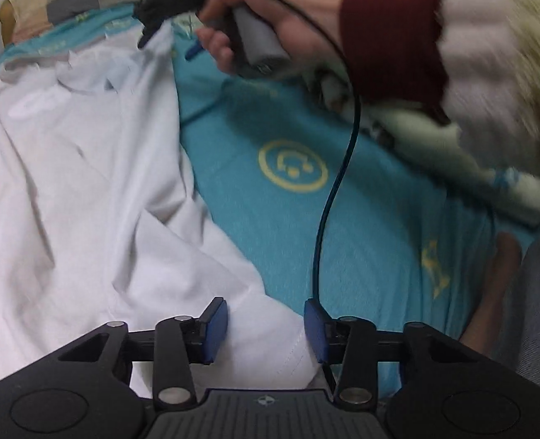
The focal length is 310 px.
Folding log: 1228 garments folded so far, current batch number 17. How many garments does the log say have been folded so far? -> The log says 1228 garments have been folded so far.
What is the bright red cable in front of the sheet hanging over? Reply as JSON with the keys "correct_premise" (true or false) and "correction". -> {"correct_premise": false, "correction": "The cable is black, not bright red, and it hangs in front of the bedding."}
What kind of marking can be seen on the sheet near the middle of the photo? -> It has a yellowish ring with a small design inside it.
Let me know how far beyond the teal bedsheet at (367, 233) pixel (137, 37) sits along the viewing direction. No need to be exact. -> Approx. 15 centimetres
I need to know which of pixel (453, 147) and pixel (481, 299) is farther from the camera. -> Pixel (453, 147)
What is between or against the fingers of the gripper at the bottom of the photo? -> Part of a pale, wrinkled piece of fabric is at its fingers.
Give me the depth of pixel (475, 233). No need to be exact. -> Approx. 27 centimetres
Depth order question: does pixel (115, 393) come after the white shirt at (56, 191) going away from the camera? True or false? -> False
